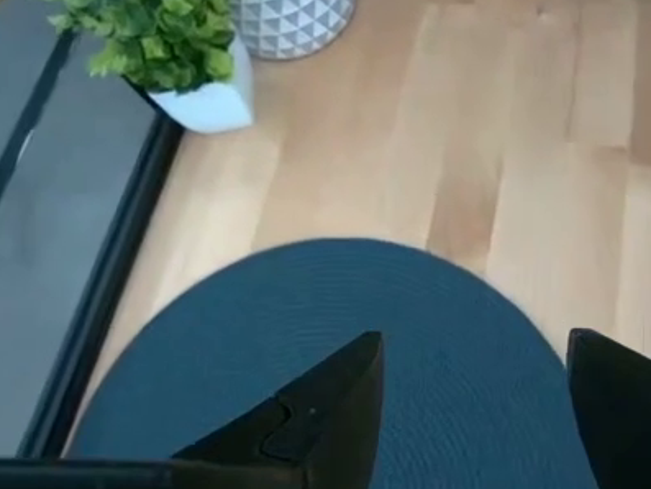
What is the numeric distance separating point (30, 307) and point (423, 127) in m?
1.538

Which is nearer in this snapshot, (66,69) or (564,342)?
(564,342)

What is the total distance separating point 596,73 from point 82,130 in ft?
5.814

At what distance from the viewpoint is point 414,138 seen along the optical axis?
0.438m

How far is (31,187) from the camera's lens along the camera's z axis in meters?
1.830

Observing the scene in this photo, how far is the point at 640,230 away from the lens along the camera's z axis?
353mm

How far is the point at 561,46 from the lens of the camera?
0.431m

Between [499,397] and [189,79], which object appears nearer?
[499,397]

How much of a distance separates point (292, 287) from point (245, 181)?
4.41 inches

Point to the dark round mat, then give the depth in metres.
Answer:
(422,337), 0.370 metres

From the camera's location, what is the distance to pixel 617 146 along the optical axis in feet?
1.253

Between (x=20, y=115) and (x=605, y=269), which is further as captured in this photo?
(x=20, y=115)

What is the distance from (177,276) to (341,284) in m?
0.139

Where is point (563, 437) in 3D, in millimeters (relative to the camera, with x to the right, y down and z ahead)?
(151, 124, 317)

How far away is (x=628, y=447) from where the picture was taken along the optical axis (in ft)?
0.234

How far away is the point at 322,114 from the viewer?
0.475 metres

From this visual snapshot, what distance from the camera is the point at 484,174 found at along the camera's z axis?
406 mm

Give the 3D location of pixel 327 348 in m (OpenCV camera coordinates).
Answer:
(0.002, 0.076, 0.388)
